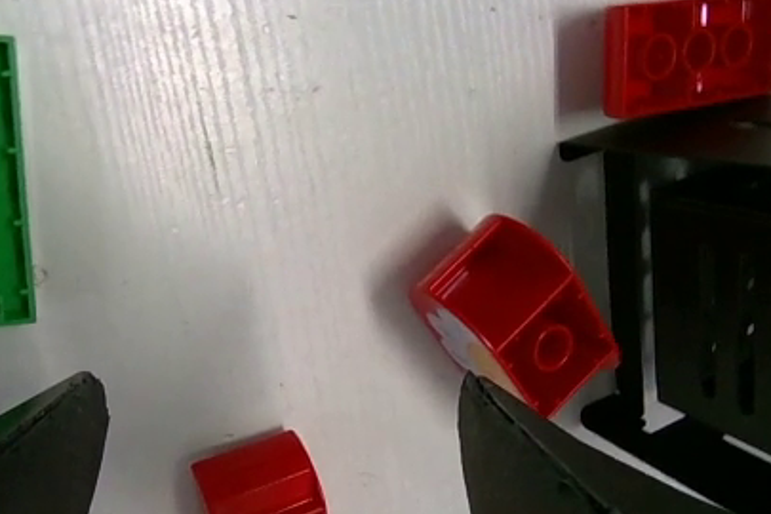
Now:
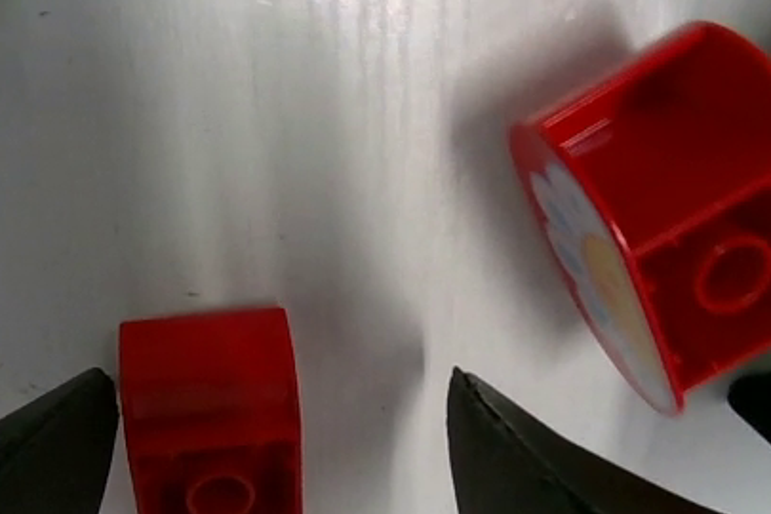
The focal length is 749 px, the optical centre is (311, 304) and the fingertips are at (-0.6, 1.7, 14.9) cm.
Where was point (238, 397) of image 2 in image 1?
[280, 491]
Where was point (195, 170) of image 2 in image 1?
[221, 355]
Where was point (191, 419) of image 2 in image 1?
out of view
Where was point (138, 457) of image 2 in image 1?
out of view
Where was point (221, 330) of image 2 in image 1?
[257, 452]
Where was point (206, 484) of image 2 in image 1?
out of view
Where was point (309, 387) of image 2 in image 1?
[323, 475]
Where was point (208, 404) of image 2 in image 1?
[265, 501]
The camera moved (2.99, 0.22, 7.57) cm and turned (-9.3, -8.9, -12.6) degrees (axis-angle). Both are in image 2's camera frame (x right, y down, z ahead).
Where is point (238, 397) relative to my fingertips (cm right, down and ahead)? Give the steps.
Same point in image 1: (280, 491)
Lens distortion: small
With the camera's turn undone = (280, 491) rotated by (9.3, 8.9, 12.6) degrees = (369, 368)
Parallax in x = 369 - 238 = 131 px
Pixels from centre = 369 - 311 = 58 px
Depth = (focal length * move right - pixels from centre * move ahead) / parallax = (749 * 2.99 - 58 * 7.57) / 131 = (2239.51 - 439.06) / 131 = 1800.45 / 131 = 13.7 cm
Right of the camera = (x - centre x) * depth / focal length = (238 - 311) * 13.7 / 749 = -1.3 cm
Down from the camera = (y - centre y) * depth / focal length = (397 - 304) * 13.7 / 749 = 1.7 cm
Offset = (right, down, depth) - fingertips = (-1.3, 1.7, 13.7) - (-0.6, 1.7, 14.9) = (-0.7, 0.0, -1.2) cm
Between the fingers? yes
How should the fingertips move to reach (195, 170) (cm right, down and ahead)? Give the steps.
Same point in image 1: (221, 355)
Lens distortion: small
With the camera's turn undone = (221, 355) rotated by (9.3, 8.9, 12.6) degrees = (341, 226)
Parallax in x = 341 - 195 = 146 px
Pixels from centre = 341 - 311 = 30 px
Depth = (focal length * move right - pixels from centre * move ahead) / parallax = (749 * 2.99 - 30 * 7.57) / 146 = (2239.51 - 227.1) / 146 = 2012.41 / 146 = 13.8 cm
Right of the camera = (x - centre x) * depth / focal length = (195 - 311) * 13.8 / 749 = -2.1 cm
Down from the camera = (y - centre y) * depth / focal length = (170 - 304) * 13.8 / 749 = -2.5 cm
Offset = (right, down, depth) - fingertips = (-2.1, -2.5, 13.8) - (-0.6, 1.7, 14.9) = (-1.5, -4.2, -1.1) cm
Between the fingers? no
